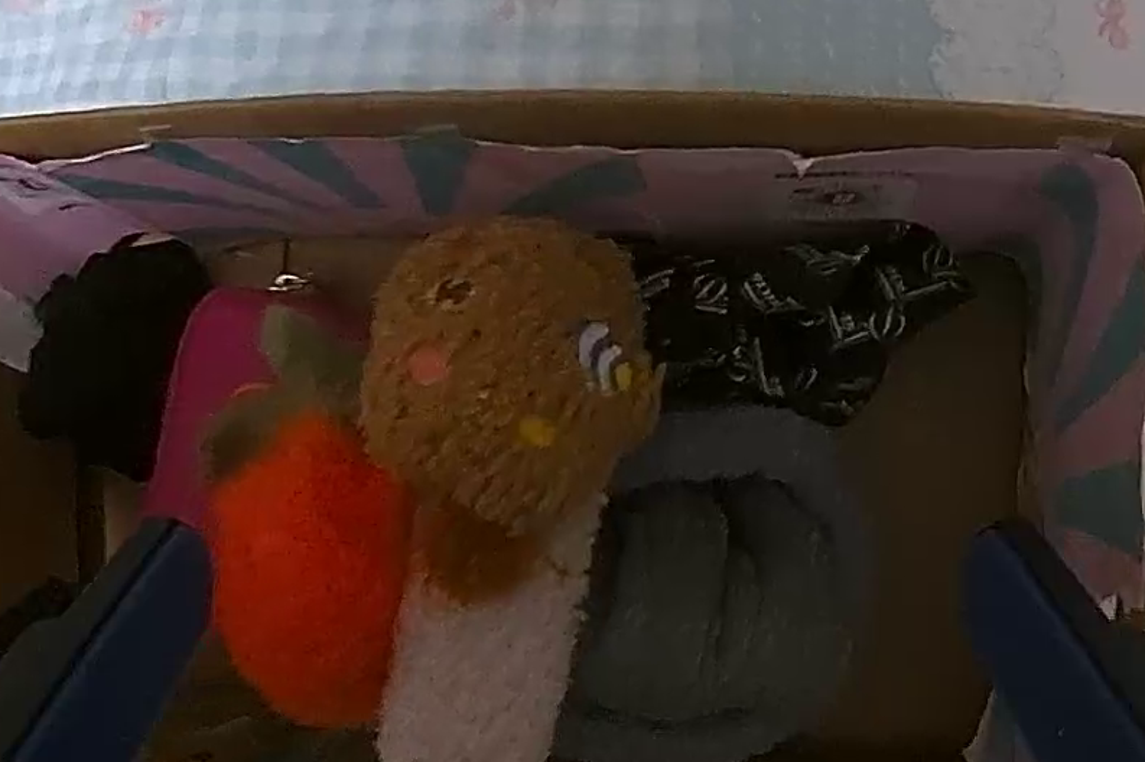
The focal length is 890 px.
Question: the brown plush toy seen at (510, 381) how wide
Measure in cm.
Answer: about 5.7 cm

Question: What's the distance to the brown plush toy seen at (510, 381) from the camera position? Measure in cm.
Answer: about 15.7 cm

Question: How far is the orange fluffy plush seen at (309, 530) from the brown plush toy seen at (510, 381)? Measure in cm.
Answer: about 5.4 cm

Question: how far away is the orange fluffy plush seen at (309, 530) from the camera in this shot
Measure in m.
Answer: about 0.168 m

